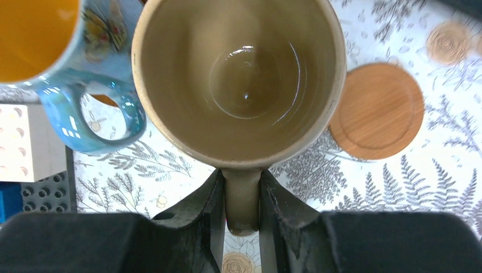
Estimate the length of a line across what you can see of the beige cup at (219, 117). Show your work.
Real size ≈ 7.5 cm
Edge pixels: (149, 117), (330, 117)
Size in pixels = 330 - 149 = 181 px
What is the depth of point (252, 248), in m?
0.259
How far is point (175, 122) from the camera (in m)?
0.112
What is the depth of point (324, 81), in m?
0.109
